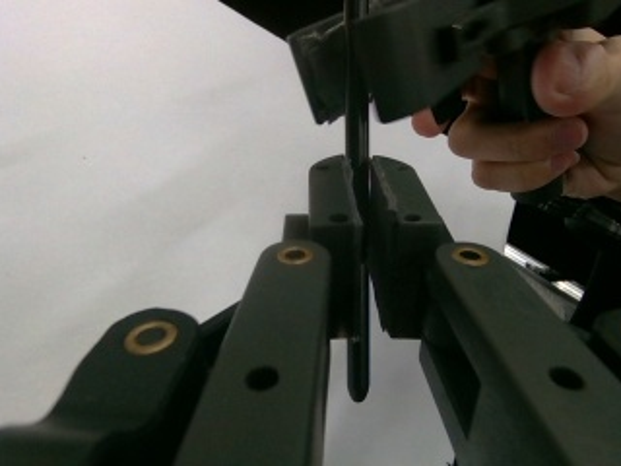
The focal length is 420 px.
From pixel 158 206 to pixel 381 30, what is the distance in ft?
0.691

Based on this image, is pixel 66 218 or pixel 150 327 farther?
pixel 66 218

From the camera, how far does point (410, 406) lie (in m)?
0.221

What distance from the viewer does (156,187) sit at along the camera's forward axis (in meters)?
0.280

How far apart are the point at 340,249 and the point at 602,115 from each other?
0.456 feet

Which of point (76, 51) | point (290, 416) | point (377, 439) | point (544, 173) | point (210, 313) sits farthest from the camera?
point (76, 51)

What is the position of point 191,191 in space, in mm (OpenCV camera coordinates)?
(-80, -28, 288)

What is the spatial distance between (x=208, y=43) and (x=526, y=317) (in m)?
0.501

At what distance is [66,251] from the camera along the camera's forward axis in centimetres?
22.1

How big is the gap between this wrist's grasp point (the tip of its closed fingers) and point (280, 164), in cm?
25.1

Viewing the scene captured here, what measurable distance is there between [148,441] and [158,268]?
7.59 inches

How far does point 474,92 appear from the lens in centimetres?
18.1

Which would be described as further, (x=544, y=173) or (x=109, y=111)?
(x=109, y=111)

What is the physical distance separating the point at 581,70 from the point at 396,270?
109mm

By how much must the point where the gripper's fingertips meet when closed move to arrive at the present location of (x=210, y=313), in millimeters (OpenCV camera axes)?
(-62, 46, 115)

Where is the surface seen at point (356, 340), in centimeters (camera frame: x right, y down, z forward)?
(1.1, 2.5, 9.8)

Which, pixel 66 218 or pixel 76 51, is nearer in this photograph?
pixel 66 218

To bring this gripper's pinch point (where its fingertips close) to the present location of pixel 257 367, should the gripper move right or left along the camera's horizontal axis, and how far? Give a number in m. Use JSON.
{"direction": "left", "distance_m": 0.018}

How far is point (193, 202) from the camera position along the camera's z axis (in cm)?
28.0

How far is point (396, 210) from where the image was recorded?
87 mm

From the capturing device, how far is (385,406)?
216 millimetres

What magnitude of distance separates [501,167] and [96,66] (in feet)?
1.112

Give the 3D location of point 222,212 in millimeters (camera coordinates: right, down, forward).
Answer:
(-58, -13, 284)

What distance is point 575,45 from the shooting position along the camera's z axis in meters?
0.138

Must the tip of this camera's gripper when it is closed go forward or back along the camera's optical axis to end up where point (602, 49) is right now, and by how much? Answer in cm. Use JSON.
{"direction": "forward", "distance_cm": 3.2}

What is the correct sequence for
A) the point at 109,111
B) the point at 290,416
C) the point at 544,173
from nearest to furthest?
the point at 290,416
the point at 544,173
the point at 109,111

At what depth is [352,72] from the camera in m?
0.104
